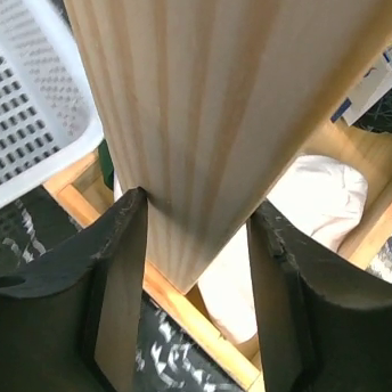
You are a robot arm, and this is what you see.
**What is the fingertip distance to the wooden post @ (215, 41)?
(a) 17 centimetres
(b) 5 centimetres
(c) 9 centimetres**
c

